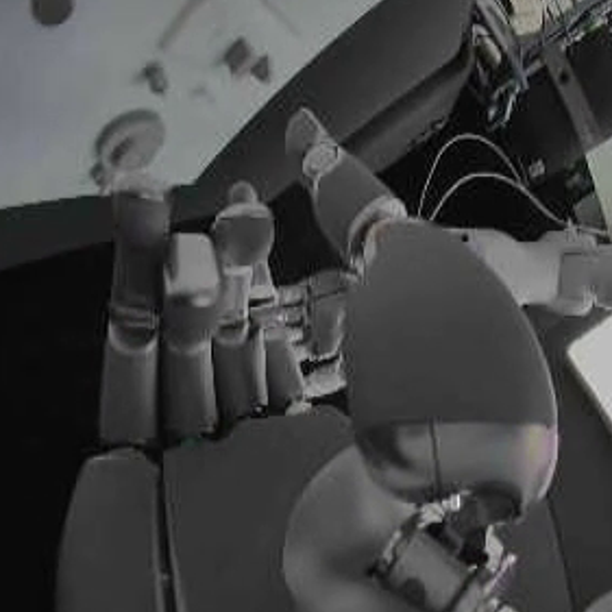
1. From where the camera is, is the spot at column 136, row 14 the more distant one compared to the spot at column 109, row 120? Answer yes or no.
No
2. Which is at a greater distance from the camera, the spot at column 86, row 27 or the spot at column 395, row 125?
The farther one is the spot at column 395, row 125.
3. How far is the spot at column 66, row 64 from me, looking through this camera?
About 108 millimetres from the camera.
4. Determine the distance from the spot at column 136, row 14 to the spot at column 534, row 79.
Around 1340 millimetres.
